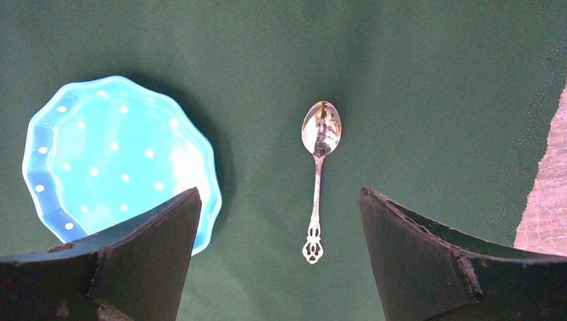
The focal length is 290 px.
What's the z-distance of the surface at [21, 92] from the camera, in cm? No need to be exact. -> From where the picture was taken, the surface at [21, 92] is about 28 centimetres away.
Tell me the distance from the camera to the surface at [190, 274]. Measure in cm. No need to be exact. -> The distance between the lens and the surface at [190, 274] is 32 centimetres.
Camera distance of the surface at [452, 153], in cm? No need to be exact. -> The depth of the surface at [452, 153] is 26 centimetres.
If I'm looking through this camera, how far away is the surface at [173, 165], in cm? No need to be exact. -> The estimated depth of the surface at [173, 165] from the camera is 28 centimetres.
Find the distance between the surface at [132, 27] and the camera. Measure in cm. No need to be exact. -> From the lens, the surface at [132, 27] is about 26 centimetres away.
